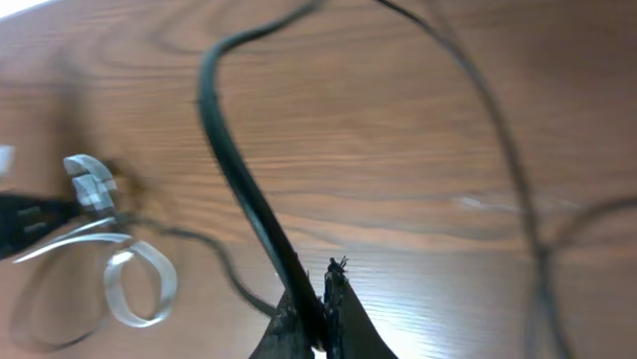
(1) Can you see whether point column 85, row 275 or point column 204, row 231 is farther from the camera?
Solution: point column 85, row 275
(2) Let me know the depth of point column 106, row 86. Use mm. Just the number.
Solution: 449
(3) What's the 3D distance point column 7, row 323 to point column 505, row 98 in mm? Just the number.
Solution: 739
(4) Point column 255, row 257 farther than point column 623, row 67 by in mm? Just the number.
Solution: 106
(5) Estimate how far from the lens point column 505, row 98 is. Use mm. Just the number.
Solution: 275
(6) Estimate how far from the lens point column 7, row 323 is. Use mm. Just the number.
Solution: 514
